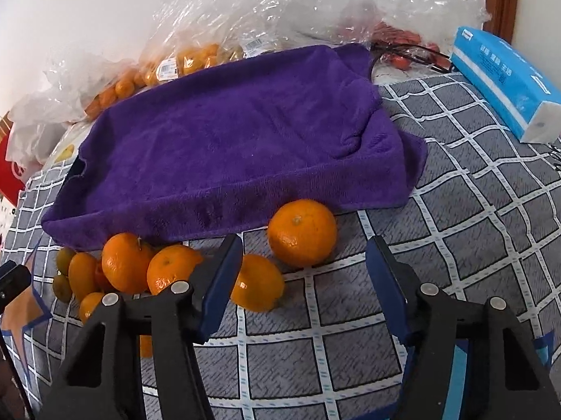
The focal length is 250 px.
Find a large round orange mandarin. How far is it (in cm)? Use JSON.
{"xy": [302, 231], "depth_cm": 13.0}
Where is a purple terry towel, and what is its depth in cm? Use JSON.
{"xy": [202, 155], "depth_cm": 21.6}
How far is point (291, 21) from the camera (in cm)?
28.5
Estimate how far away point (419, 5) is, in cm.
29.7
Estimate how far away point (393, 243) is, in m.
0.142
